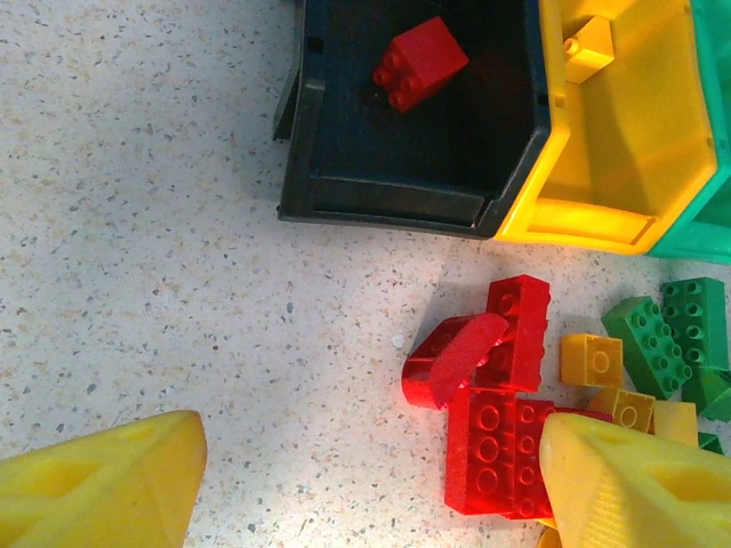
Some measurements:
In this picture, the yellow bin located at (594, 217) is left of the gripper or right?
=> Right.
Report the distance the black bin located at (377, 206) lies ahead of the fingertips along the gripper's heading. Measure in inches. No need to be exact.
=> 6 inches.
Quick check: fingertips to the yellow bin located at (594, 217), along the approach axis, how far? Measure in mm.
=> 183 millimeters.
